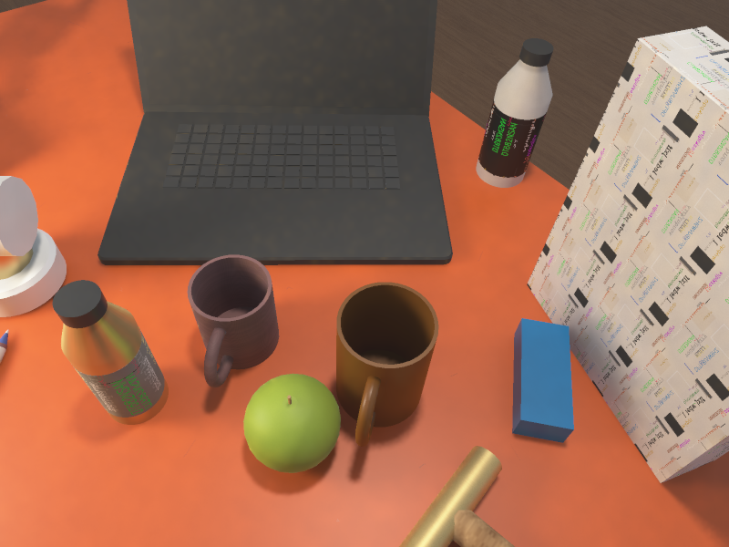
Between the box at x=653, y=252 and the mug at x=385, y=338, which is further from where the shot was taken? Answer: mug
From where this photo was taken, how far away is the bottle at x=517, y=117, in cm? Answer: 58.5
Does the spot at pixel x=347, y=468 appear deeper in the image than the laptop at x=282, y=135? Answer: no
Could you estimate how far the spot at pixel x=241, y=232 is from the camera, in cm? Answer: 58.4
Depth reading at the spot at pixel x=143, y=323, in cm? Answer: 52.6
